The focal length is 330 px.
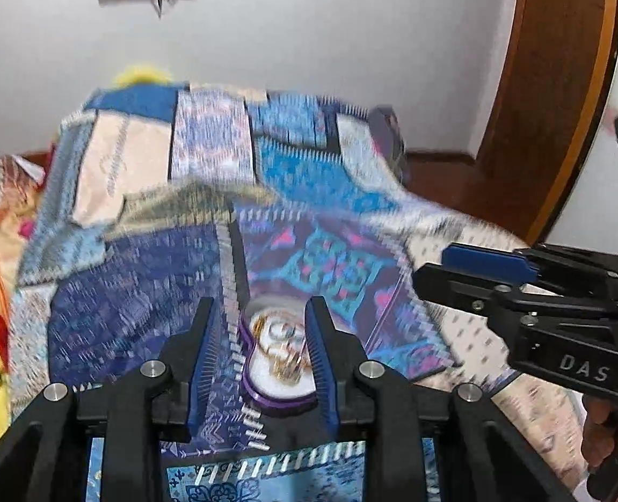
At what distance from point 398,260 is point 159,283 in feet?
0.873

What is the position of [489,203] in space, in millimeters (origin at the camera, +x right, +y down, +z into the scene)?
(1215, -286, 1959)

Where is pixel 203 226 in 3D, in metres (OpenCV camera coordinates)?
(-0.116, -0.027, 0.353)

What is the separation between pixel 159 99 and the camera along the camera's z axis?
2.118 feet

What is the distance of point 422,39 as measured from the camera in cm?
146.9

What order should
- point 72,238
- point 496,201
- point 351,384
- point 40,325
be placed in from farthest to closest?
point 496,201, point 72,238, point 40,325, point 351,384

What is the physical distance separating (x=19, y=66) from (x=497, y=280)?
1.673 m

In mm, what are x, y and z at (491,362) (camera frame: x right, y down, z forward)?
(197, 120, 300)

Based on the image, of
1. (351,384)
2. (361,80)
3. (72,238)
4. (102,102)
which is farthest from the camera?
(361,80)

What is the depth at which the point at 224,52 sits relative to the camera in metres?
1.211

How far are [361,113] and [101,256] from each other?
2.499 ft

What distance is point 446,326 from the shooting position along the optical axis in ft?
1.148

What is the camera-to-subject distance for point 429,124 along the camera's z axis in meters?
1.895

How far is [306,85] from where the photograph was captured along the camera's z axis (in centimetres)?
146.2

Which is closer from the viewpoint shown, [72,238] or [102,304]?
[102,304]

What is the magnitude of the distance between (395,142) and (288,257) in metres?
1.419

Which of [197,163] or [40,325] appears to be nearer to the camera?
[40,325]

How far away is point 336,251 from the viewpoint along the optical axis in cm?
37.1

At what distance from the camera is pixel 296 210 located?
0.424m

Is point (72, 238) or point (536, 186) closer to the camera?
point (72, 238)

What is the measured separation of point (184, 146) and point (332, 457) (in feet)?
1.978

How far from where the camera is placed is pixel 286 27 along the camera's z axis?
1226 millimetres

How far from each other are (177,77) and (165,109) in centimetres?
75.7
